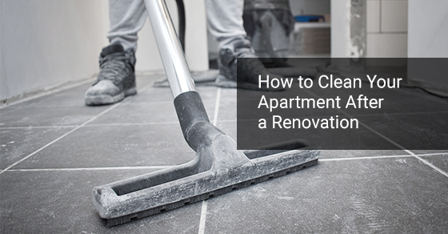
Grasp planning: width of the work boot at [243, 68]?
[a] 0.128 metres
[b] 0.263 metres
[a]
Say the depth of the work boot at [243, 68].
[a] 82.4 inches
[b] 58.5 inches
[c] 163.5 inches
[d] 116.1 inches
[b]
